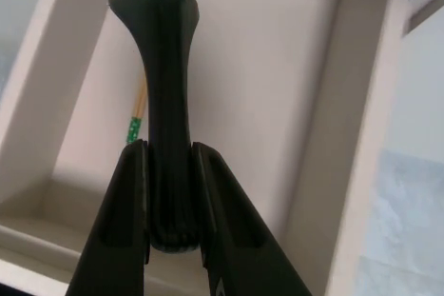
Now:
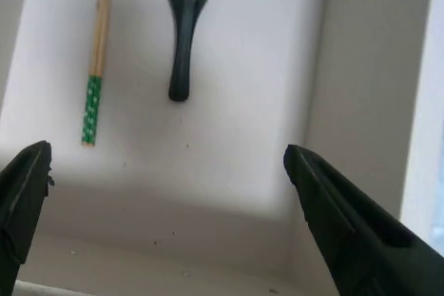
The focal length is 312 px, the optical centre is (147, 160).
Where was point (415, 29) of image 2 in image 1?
[358, 111]
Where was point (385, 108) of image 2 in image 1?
[339, 163]
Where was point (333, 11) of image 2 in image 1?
[321, 86]
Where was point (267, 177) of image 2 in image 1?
[262, 208]
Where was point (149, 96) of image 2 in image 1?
hidden
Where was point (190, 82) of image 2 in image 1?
[208, 128]
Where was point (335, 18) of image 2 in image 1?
[321, 91]
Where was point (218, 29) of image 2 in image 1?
[233, 89]
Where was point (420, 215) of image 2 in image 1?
[351, 240]
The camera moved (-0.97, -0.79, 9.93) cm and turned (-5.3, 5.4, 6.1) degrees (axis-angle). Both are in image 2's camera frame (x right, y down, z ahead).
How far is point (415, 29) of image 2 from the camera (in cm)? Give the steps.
Same point in image 1: (358, 111)
Lens distortion: small
Corrected for the turn = (358, 111) rotated by (5.3, -5.4, -6.1) degrees = (314, 65)
Parallax in x = 314 - 415 = -101 px
Pixels from centre = 314 - 147 = 167 px
Depth = (focal length * move right - pixels from centre * move ahead) / parallax = (312 * (-0.97) - 167 * 9.93) / (-101) = (-302.64 - 1658.31) / (-101) = -1960.95 / (-101) = 19.4 cm
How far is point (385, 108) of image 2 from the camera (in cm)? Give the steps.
Same point in image 1: (339, 163)
Lens distortion: small
Corrected for the turn = (339, 163) rotated by (5.3, -5.4, -6.1) degrees = (299, 117)
Parallax in x = 299 - 385 = -86 px
Pixels from centre = 299 - 147 = 152 px
Depth = (focal length * move right - pixels from centre * move ahead) / parallax = (312 * (-0.97) - 152 * 9.93) / (-86) = (-302.64 - 1509.36) / (-86) = -1812 / (-86) = 21.1 cm
